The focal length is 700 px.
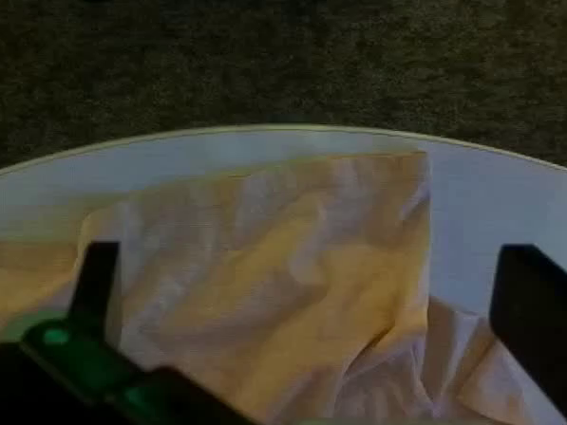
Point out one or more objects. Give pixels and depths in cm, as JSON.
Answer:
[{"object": "cloth", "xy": [269, 271], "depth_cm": 52.0}]

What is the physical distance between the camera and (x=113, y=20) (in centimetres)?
117.1

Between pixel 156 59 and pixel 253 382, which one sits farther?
pixel 156 59

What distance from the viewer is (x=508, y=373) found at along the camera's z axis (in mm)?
570

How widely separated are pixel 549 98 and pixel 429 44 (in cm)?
23.5

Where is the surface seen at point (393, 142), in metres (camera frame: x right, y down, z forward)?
(0.078, -0.051, 0.520)

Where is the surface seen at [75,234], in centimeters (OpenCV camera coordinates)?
(-15.4, 1.7, 50.2)

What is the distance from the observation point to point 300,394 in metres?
0.536

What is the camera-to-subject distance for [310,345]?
523mm

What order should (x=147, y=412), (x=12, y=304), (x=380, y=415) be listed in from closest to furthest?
(x=147, y=412), (x=12, y=304), (x=380, y=415)

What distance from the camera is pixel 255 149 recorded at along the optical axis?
1.664 ft

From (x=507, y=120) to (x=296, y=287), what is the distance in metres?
0.898

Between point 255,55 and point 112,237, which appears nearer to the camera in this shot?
point 112,237

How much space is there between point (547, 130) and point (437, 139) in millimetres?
875

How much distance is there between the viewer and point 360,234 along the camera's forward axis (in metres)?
0.526

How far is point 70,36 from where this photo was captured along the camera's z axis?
1.166 metres

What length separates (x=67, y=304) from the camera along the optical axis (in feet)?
1.600

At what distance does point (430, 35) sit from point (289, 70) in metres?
0.252
